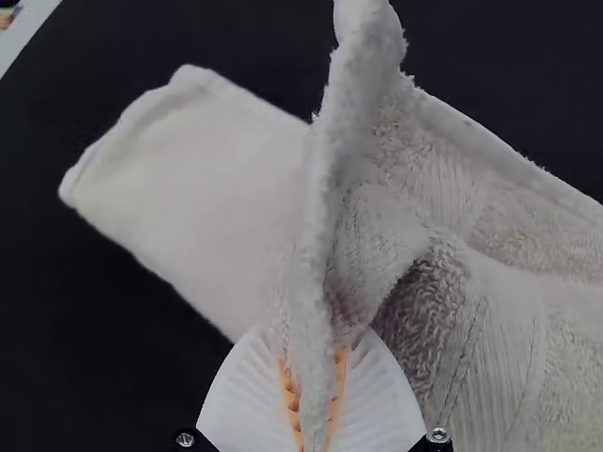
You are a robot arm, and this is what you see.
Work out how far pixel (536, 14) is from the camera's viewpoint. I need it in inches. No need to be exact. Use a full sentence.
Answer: Relative to the camera, pixel (536, 14) sits at a depth of 9 in.
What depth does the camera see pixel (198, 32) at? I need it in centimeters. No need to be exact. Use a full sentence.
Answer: Measured from the camera, pixel (198, 32) is 34 cm away.
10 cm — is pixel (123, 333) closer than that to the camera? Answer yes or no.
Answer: No
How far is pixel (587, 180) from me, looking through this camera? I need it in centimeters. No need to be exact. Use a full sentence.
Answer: The estimated depth of pixel (587, 180) from the camera is 19 cm.
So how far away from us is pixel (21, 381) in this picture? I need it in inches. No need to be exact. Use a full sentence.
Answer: The depth of pixel (21, 381) is 11 in.
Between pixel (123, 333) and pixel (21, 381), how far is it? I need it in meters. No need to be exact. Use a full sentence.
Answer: Pixel (123, 333) lies at a distance from pixel (21, 381) of about 0.10 m.
